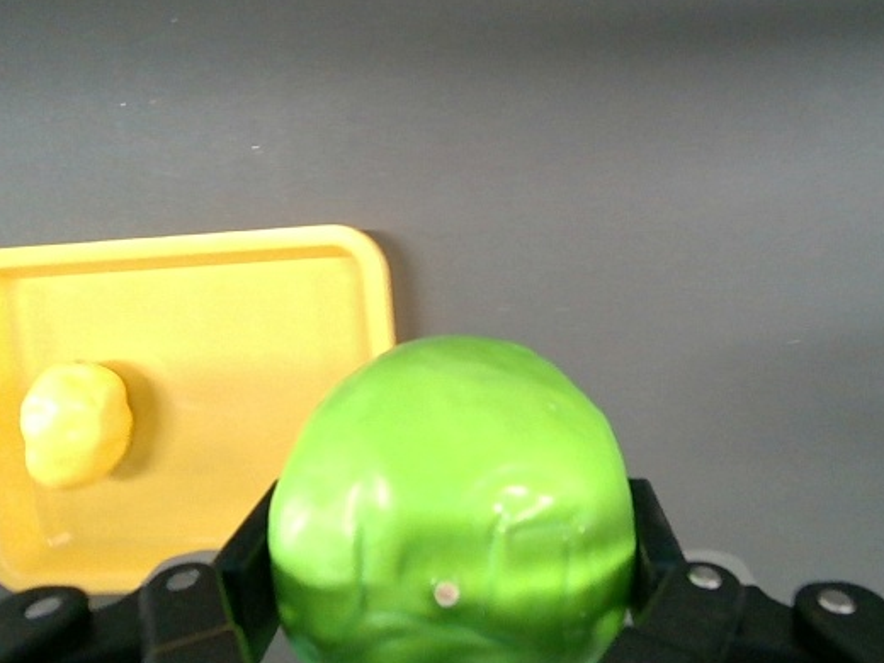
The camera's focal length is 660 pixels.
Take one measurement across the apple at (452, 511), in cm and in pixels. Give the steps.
Physical span ≈ 7.6 cm
Edges: (269, 511), (633, 511)
Span in the image = 633 − 269 = 364 px
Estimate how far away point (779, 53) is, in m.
0.445
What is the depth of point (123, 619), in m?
0.108
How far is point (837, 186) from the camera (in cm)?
45.3
